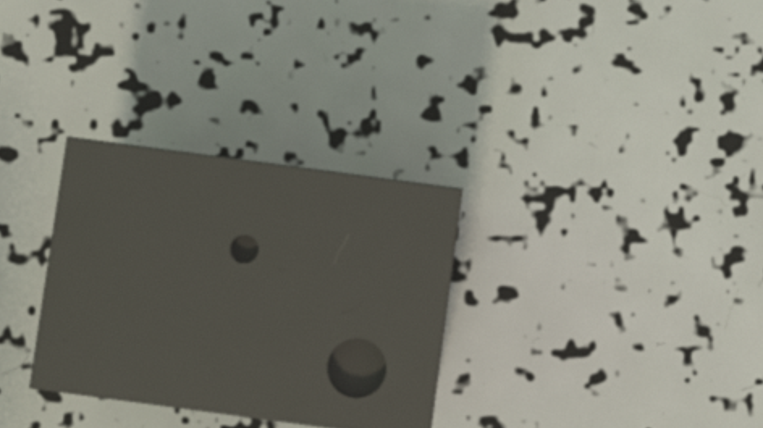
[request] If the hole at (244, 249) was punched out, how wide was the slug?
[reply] 0.3 in
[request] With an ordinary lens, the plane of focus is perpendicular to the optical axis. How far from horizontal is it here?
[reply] 3 degrees
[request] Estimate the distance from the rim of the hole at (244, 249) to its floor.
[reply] 0.2 in
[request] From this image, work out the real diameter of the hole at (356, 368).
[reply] 0.6 in
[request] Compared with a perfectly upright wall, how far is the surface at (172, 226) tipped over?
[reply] 90 degrees
